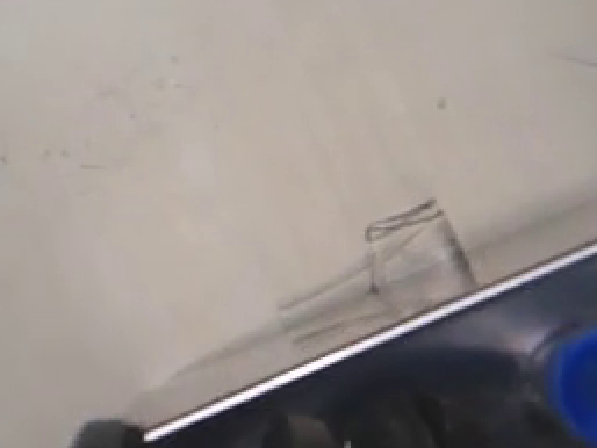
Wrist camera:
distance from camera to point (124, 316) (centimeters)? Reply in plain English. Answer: From the viewpoint of this photo, point (124, 316) is 23.5 centimeters away.
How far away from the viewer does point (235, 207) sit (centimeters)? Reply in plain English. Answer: The estimated depth of point (235, 207) from the camera is 23.8 centimeters.
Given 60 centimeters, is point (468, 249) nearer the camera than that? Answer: Yes.
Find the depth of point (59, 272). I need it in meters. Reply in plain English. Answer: From where the picture was taken, point (59, 272) is about 0.235 meters away.
